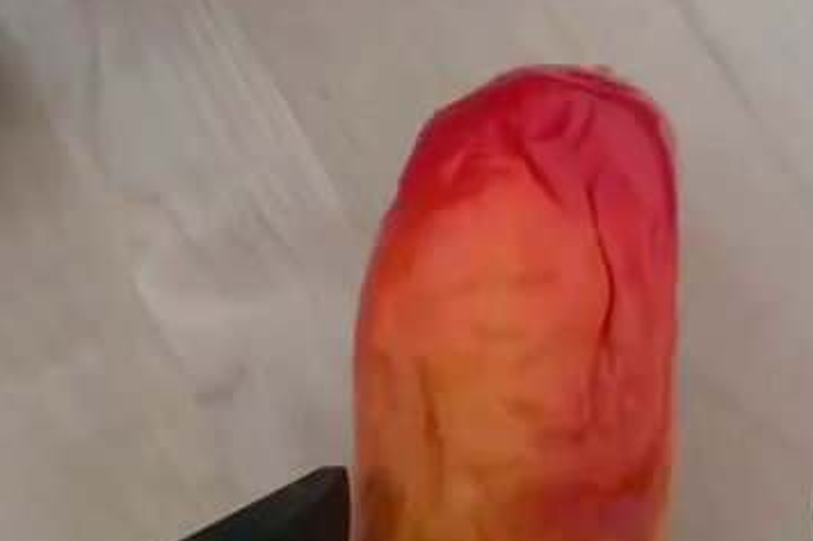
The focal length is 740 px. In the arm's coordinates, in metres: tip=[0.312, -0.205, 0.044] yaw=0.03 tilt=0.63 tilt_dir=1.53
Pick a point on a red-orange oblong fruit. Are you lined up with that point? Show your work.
Red-orange oblong fruit: pixel (508, 389)
Where the gripper would land if lowered straight down: (581, 493)
Offset right in the picture ≈ -0.012 m
Offset up in the picture ≈ 0.013 m
Picture right, in the arm's axes = (cos(yaw), sin(yaw)) = (cos(0.03), sin(0.03)) = (1.000, 0.030)
Picture up, in the arm's axes = (-sin(yaw), cos(yaw)) = (-0.030, 1.000)
Move = offset right * picture right + offset up * picture up = -0.012 * (1.000, 0.030) + 0.013 * (-0.030, 1.000) = (-0.012, 0.013) m
New position = tip + move = (0.312, -0.205) + (-0.012, 0.013) = (0.300, -0.192) m
Distance to move = sqrt((-0.012)^2 + 0.013^2) = 0.018 m
Lined up (within 0.02 m)? 0.018 < 0.02, so yes
